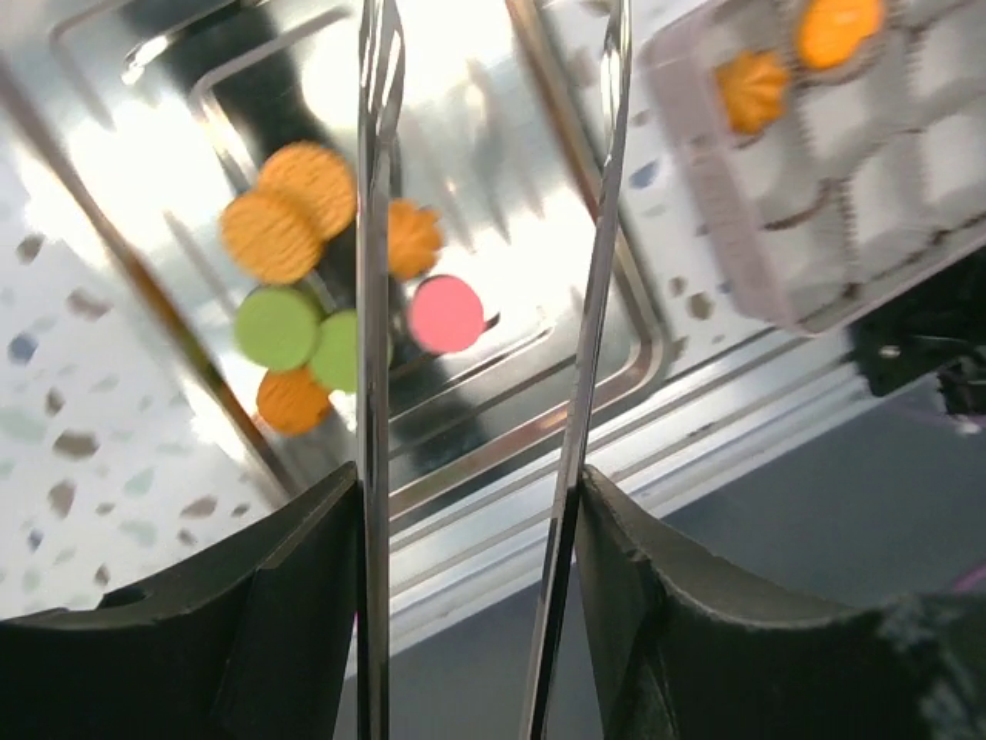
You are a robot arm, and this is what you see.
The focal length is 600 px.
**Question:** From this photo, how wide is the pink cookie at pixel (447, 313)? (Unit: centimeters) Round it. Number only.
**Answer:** 4

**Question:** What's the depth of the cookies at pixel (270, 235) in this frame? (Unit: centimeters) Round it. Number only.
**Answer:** 29

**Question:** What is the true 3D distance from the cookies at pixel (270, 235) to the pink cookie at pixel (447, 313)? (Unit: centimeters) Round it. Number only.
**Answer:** 10

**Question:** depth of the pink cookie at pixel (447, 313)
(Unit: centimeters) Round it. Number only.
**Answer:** 34

